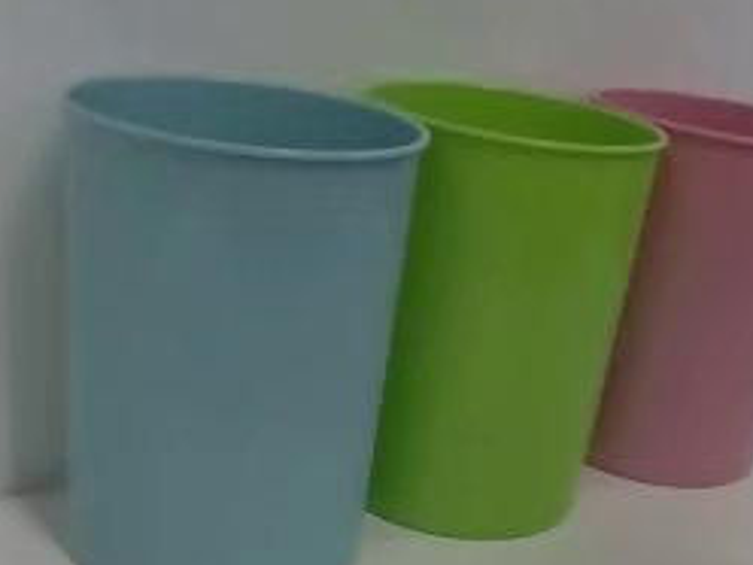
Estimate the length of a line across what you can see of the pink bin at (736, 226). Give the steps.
True span ~ 24.5 cm
Edge pixels: (669, 485), (727, 100)
Span in the image = sqrt((727 - 669)**2 + (485 - 100)**2) = 389 px
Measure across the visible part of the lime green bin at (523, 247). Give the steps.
True span ~ 24.4 cm
Edge pixels: (516, 92), (516, 536)
Span in the image = 536 - 92 = 444 px
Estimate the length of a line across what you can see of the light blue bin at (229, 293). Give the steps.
True span ~ 13.5 cm
Edge pixels: (72, 335), (384, 361)
Span in the image = sqrt((384 - 72)**2 + (361 - 335)**2) = 313 px
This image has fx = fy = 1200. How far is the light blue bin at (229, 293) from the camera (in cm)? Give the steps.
Depth = focal length * true span / span in the image = 1200 * 13.5 / 313 = 51.8 cm
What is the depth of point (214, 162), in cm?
44.6
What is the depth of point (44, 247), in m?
0.577
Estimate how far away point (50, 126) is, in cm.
54.9
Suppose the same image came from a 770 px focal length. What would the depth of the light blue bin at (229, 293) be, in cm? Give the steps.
Depth = focal length * true span / span in the image = 770 * 13.5 / 313 = 33.2 cm
